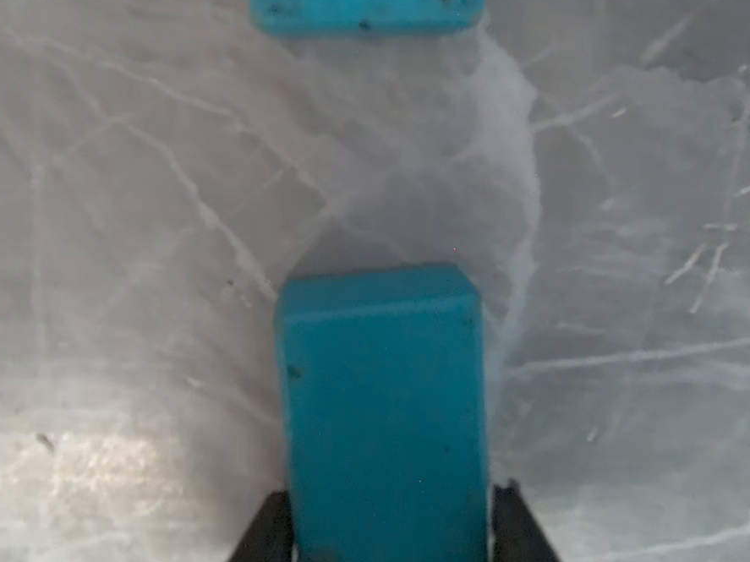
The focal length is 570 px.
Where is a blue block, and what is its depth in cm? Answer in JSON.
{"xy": [375, 333], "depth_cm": 7.8}
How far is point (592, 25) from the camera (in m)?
0.09
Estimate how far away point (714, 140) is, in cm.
9.7
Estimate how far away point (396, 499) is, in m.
0.08
